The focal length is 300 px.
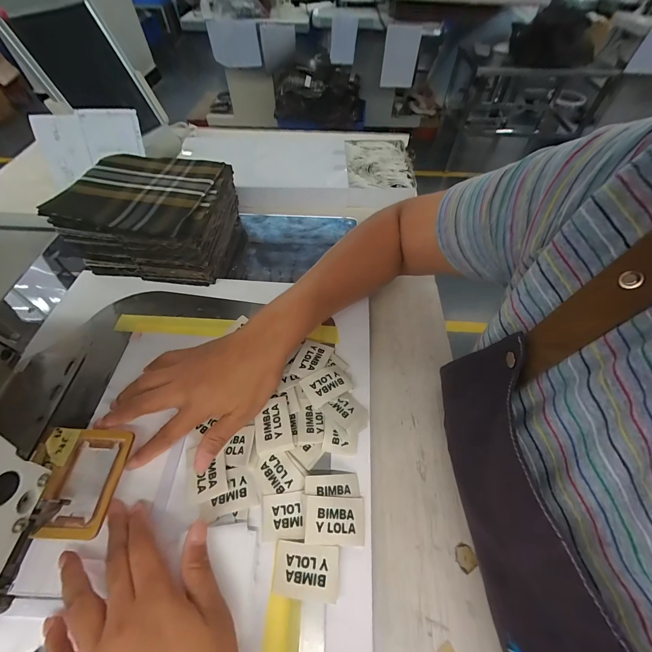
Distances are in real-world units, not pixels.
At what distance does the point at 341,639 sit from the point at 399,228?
37.4cm

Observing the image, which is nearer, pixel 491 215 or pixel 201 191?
pixel 491 215

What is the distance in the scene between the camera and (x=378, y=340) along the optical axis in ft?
1.212

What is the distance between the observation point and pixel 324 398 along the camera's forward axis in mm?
295

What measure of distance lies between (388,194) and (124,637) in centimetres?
57.2

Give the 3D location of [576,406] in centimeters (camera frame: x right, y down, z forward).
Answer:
(15.5, 5.0, 18.4)

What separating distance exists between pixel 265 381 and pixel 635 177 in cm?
28.7

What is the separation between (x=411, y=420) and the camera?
32.0 cm

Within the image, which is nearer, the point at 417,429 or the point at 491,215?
the point at 491,215

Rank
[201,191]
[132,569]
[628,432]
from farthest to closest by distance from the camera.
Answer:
[201,191] → [132,569] → [628,432]

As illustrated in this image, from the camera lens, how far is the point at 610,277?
18.0cm

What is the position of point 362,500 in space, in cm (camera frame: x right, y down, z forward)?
(3.2, 15.1, 25.8)

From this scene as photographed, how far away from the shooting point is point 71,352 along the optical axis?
328 mm

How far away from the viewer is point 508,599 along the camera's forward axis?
7.36 inches

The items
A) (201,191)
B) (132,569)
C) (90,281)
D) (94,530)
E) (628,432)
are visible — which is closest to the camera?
(628,432)

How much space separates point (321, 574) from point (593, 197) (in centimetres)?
32.2

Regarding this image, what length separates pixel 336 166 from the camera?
53.5cm

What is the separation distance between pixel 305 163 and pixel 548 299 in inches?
19.30

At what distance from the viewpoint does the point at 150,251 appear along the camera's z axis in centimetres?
34.4

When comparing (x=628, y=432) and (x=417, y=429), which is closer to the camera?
(x=628, y=432)

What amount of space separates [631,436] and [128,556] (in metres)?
0.327

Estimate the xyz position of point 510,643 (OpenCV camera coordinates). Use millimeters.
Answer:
(116, 200, 187)

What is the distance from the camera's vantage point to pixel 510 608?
0.186m
